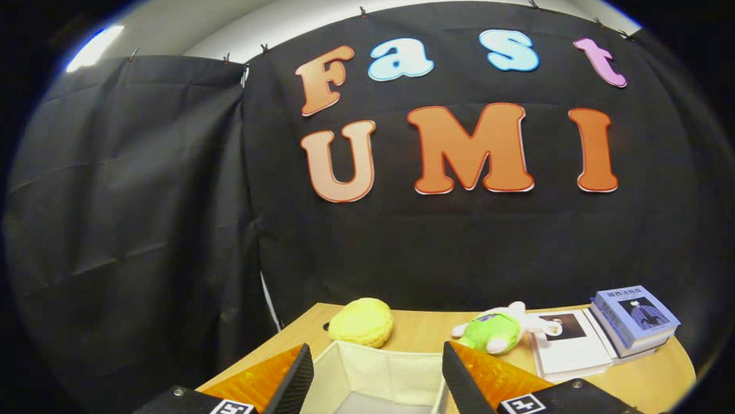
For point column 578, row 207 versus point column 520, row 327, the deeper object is point column 578, row 207.
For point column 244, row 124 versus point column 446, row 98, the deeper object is point column 244, row 124.
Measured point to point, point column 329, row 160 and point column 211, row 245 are 60.4 centimeters apart.
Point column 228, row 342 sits 82.5 centimeters from the camera.
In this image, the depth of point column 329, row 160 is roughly 92.1 centimeters.
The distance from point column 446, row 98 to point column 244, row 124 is 89.6 centimeters.
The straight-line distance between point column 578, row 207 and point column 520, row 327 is 48.0 centimeters.
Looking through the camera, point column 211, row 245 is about 89.1 centimeters away.
